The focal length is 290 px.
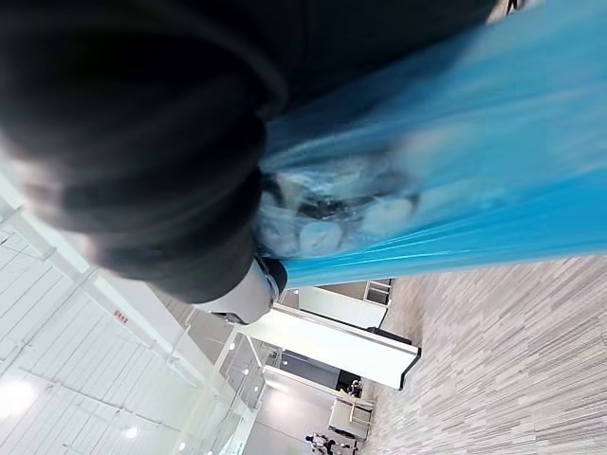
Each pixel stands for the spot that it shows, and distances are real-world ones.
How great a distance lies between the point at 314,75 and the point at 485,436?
209.0 cm

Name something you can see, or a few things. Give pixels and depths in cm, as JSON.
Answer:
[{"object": "blue bag", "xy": [474, 161], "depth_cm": 11.1}]

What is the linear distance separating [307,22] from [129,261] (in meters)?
0.06

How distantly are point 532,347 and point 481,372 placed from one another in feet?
1.64

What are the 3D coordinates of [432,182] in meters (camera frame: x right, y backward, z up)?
(0.043, -0.090, 0.018)

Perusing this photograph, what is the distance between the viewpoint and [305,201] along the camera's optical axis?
3.63 inches

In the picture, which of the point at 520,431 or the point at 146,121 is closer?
the point at 146,121

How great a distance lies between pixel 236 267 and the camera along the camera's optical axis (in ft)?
0.25

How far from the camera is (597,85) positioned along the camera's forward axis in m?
0.09

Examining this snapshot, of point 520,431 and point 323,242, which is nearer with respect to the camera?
point 323,242

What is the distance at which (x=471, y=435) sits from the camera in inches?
65.21

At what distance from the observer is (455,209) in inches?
4.93

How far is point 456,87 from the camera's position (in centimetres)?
7.2

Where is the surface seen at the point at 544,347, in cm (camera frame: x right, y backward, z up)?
(113.5, -129.4, -48.8)

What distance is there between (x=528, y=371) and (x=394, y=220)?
1773mm

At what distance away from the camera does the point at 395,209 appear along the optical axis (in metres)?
0.09

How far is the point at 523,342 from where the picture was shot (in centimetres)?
146.0
